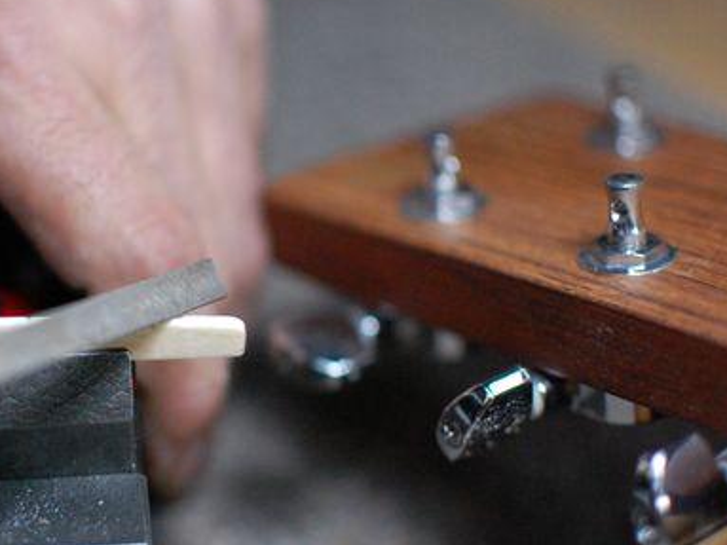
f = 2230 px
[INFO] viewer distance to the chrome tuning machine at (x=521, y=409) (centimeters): 34.7
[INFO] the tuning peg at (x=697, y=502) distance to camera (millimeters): 320
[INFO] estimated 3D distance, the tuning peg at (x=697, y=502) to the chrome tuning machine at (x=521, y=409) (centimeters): 3.6
